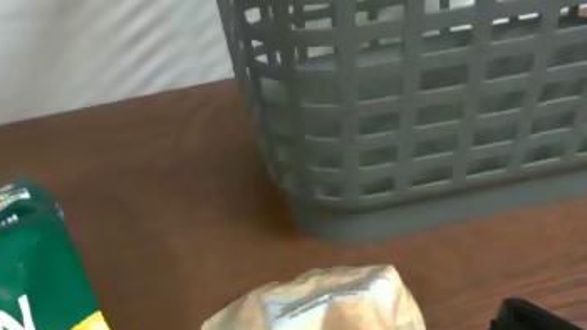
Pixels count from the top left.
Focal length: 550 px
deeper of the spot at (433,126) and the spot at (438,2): The spot at (433,126)
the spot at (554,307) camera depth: 32cm
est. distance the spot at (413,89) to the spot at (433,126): 3cm
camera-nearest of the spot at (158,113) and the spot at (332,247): The spot at (332,247)
